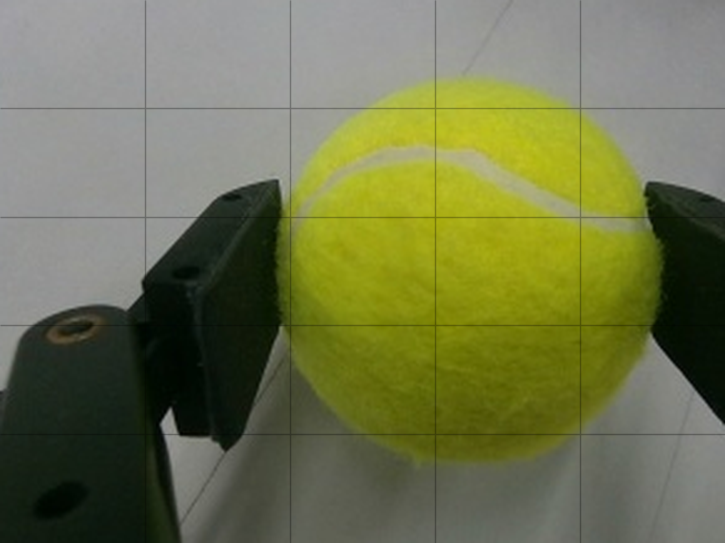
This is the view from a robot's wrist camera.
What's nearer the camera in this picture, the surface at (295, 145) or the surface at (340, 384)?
the surface at (340, 384)
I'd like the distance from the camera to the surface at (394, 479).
11.7 centimetres
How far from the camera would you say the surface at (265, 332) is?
9.8 centimetres
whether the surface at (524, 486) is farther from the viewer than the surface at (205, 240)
yes
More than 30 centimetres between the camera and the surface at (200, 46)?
no
